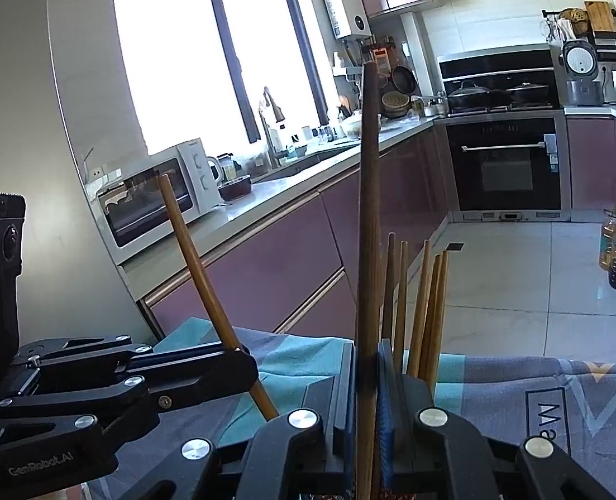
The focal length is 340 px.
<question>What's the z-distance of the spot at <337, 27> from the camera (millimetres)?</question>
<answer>~2166 millimetres.</answer>
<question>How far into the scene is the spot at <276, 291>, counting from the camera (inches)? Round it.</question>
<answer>~40 inches.</answer>
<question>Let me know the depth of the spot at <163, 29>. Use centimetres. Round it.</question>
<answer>~135 centimetres.</answer>
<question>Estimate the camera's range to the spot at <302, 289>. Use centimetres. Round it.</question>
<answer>~112 centimetres.</answer>
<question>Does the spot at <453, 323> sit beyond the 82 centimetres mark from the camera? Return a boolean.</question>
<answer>True</answer>
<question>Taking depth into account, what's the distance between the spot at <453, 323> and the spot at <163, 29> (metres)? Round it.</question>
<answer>~2.02 metres.</answer>
